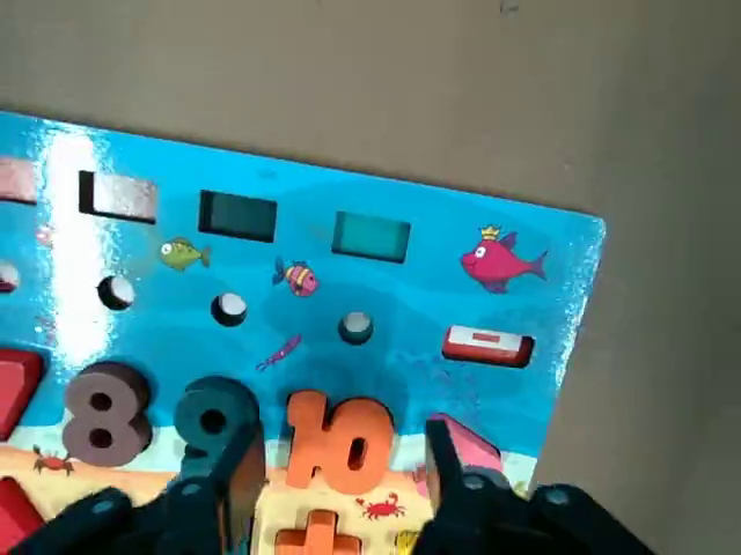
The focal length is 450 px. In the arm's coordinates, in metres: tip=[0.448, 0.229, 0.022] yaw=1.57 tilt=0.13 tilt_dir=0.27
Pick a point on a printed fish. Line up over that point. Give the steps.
Printed fish: at (299, 276)
Going straight down, the gripper lands at: (348, 419)
Offset right in the picture ~ -0.016 m
Offset up in the picture ~ 0.053 m
Picture right, in the arm's axes = (cos(yaw), sin(yaw)) = (cos(1.57), sin(1.57)) = (0.001, 1.000)
Picture up, in the arm's axes = (-sin(yaw), cos(yaw)) = (-1.000, 0.001)
Move = offset right * picture right + offset up * picture up = -0.016 * (0.001, 1.000) + 0.053 * (-1.000, 0.001) = (-0.053, -0.016) m
Target = tip + move = (0.448, 0.229) + (-0.053, -0.016) = (0.395, 0.213) m
Distance to move = sqrt((-0.053)**2 + (-0.016)**2) = 0.055 m
Lined up already (within 0.02 m)? 0.055 >= 0.02, so no
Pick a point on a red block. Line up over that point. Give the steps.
Red block: at (21, 367)
Going straight down, the gripper lands at: (348, 419)
Offset right in the picture ~ -0.114 m
Offset up in the picture ~ 0.023 m
Picture right, in the arm's axes = (cos(yaw), sin(yaw)) = (cos(1.57), sin(1.57)) = (0.001, 1.000)
Picture up, in the arm's axes = (-sin(yaw), cos(yaw)) = (-1.000, 0.001)
Move = offset right * picture right + offset up * picture up = -0.114 * (0.001, 1.000) + 0.023 * (-1.000, 0.001) = (-0.023, -0.114) m
Target = tip + move = (0.448, 0.229) + (-0.023, -0.114) = (0.425, 0.115) m
Distance to move = sqrt((-0.023)**2 + (-0.114)**2) = 0.116 m
Lined up already (within 0.02 m)? 0.116 >= 0.02, so no
